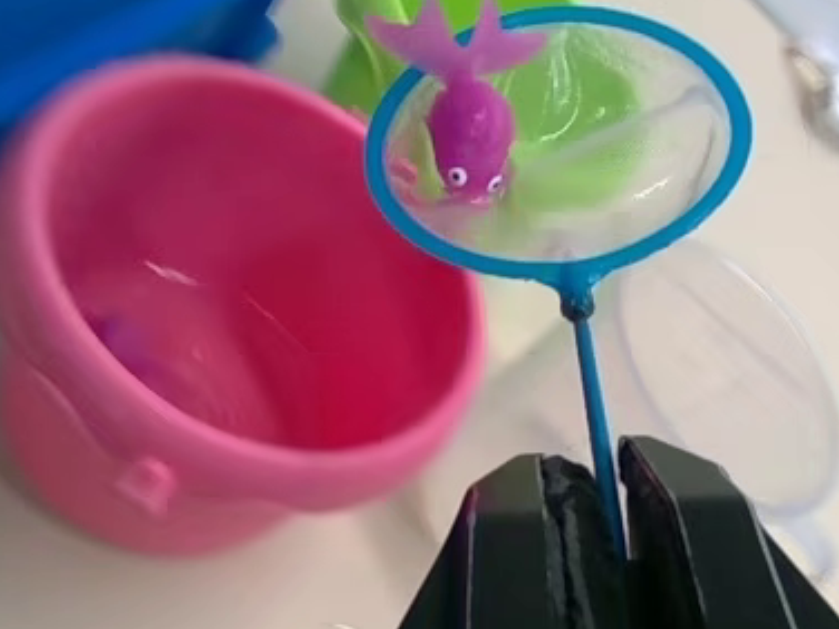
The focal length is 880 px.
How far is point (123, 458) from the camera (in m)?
0.174
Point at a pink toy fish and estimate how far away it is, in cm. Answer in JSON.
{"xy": [471, 117], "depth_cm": 17.1}
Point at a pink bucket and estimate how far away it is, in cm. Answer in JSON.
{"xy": [239, 355], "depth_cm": 26.0}
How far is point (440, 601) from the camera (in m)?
0.067
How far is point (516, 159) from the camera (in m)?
0.172
